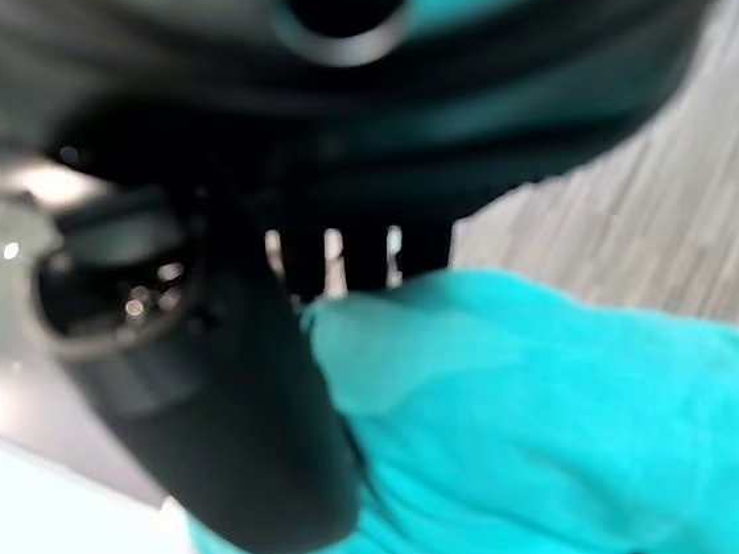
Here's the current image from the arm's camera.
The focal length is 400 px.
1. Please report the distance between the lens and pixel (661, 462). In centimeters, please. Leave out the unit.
8.5
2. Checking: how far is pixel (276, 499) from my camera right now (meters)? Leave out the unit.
0.076
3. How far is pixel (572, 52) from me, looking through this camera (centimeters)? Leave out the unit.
5.1
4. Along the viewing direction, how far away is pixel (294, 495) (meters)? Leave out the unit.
0.077
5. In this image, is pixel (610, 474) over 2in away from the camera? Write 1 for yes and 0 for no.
1
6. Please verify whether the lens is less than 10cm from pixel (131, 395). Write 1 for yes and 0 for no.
1
